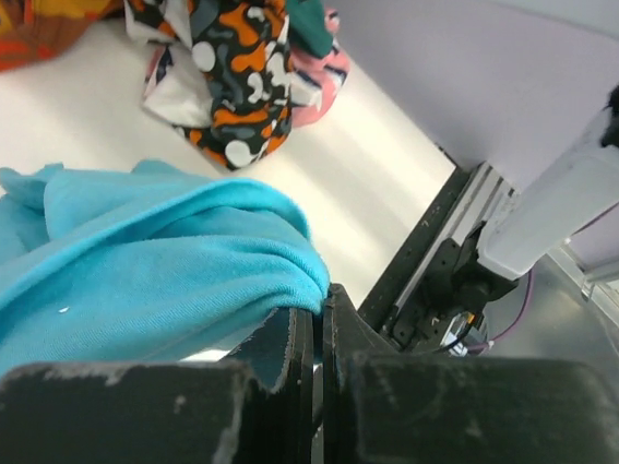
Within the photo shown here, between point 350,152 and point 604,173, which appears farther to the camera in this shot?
point 350,152

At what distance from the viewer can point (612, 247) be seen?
73.1cm

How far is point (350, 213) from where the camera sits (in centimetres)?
61.7

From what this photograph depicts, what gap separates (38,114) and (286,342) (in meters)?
0.510

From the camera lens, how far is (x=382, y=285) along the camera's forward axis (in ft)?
1.931

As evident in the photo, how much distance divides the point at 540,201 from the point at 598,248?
49.0 cm

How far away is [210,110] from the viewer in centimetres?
51.4

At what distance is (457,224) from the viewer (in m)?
0.690

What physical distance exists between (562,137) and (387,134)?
28.0 cm

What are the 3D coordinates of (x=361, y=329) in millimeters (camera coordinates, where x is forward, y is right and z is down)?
(96, 12, 22)

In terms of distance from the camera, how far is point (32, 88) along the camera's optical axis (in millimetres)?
486

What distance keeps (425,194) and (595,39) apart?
0.312 meters

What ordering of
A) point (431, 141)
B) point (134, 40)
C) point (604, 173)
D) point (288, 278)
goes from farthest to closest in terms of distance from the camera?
point (431, 141) → point (134, 40) → point (604, 173) → point (288, 278)

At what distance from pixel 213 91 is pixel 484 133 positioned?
481 millimetres

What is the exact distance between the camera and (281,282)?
128 millimetres

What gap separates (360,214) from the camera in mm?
624

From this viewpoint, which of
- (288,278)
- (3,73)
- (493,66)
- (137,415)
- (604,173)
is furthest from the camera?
(493,66)

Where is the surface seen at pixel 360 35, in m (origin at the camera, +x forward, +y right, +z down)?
(0.754, 0.090, -0.345)

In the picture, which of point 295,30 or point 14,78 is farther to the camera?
point 295,30

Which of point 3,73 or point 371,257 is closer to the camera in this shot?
point 3,73

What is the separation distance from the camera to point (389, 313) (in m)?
0.565

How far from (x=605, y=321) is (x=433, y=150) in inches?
17.73

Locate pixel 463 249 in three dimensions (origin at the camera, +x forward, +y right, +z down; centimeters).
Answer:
(52.4, 19.1, 2.2)
